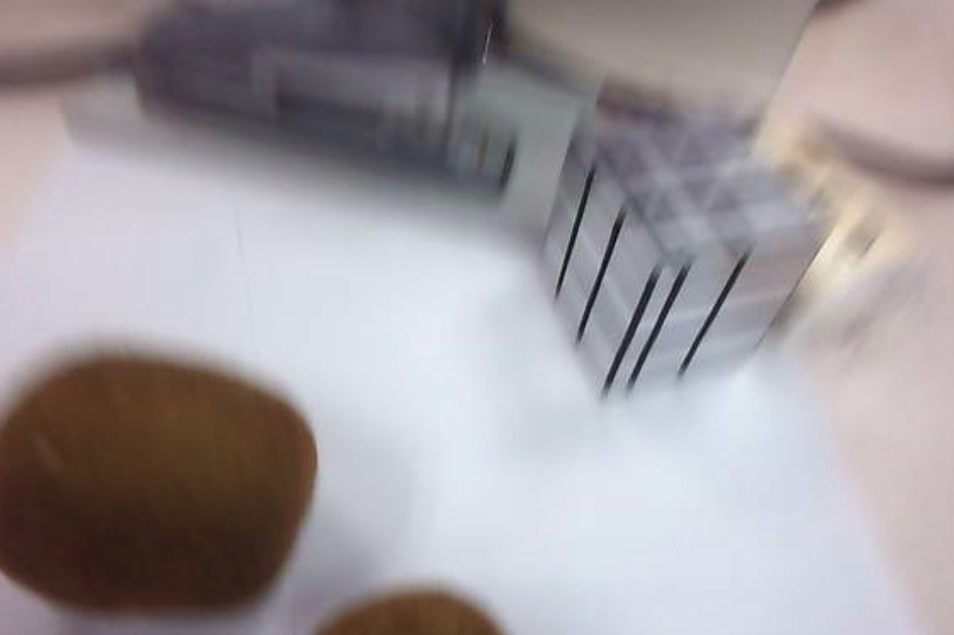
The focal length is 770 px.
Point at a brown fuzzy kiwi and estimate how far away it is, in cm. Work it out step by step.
Position in the image: (151, 481)
Edge pixels: (140, 609), (160, 360)
Apparent size = √((160 − 140)² + (609 − 360)²) = 250 px
Real size ≈ 5.5 cm
Depth = focal length × real size ÷ apparent size = 770 × 5.5 ÷ 250 = 16.9 cm
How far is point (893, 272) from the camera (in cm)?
26.0
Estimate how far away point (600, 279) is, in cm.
23.1
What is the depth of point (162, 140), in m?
0.28
